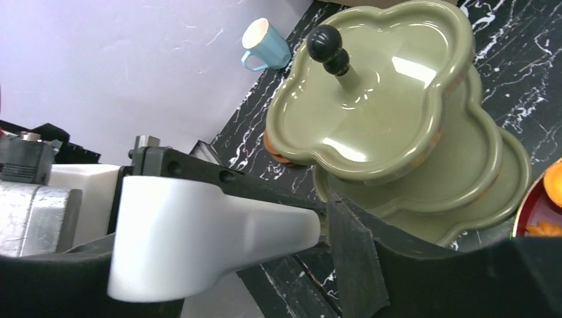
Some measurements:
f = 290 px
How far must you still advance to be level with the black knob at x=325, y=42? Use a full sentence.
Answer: The forward offset of the black knob at x=325, y=42 from the gripper's fingertips along the tool axis is 13.4cm.
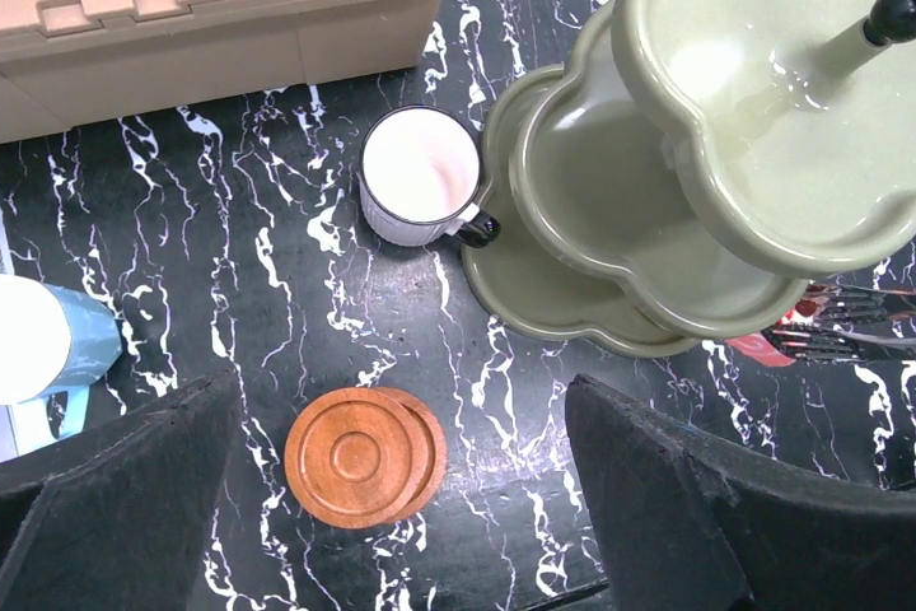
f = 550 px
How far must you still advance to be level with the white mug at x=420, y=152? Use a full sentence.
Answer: The forward offset of the white mug at x=420, y=152 from the gripper's fingertips along the tool axis is 25.7cm.
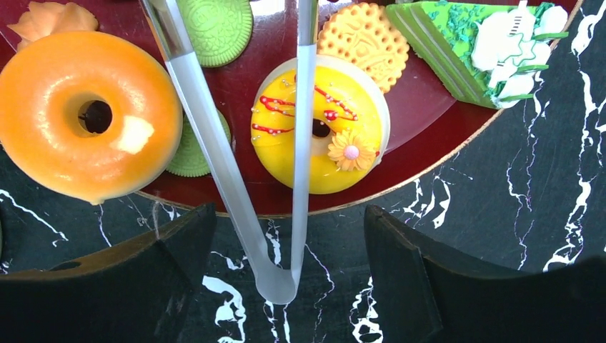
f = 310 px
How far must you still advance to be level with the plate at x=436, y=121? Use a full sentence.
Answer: The forward offset of the plate at x=436, y=121 from the gripper's fingertips along the tool axis is 5.7cm.
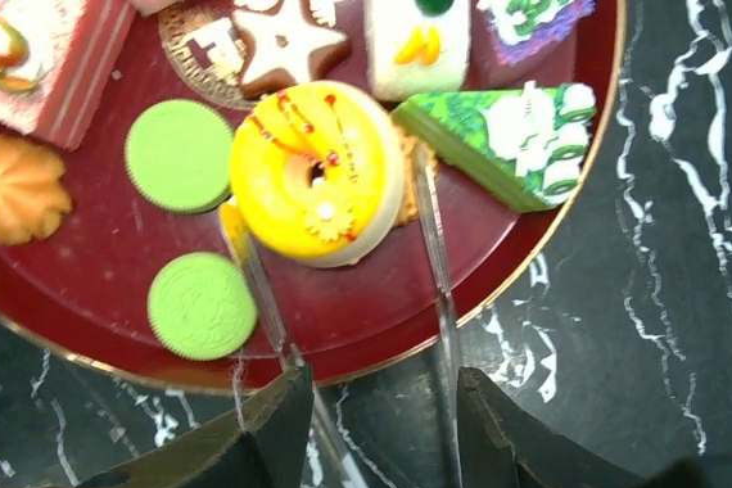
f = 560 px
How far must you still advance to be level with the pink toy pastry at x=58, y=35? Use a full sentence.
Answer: The forward offset of the pink toy pastry at x=58, y=35 from the gripper's fingertips along the tool axis is 11.5cm.
